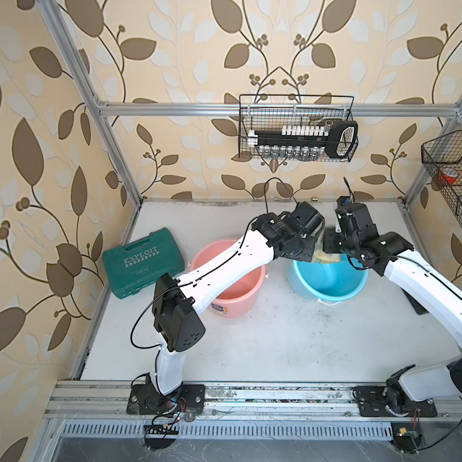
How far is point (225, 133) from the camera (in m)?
1.016
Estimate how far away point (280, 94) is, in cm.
91.4
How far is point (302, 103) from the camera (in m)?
0.930
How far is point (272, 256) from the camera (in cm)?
53.4
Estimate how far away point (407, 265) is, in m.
0.518
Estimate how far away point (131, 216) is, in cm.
123.5
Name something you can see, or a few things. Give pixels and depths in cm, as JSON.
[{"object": "green tool case", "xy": [131, 267], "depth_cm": 96.2}, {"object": "black socket holder rail", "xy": [307, 142], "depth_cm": 87.1}]
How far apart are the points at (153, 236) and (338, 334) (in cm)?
72.3
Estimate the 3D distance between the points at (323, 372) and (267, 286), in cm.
31.3
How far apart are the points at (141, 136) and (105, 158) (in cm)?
16.1
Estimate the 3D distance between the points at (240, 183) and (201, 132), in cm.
27.0
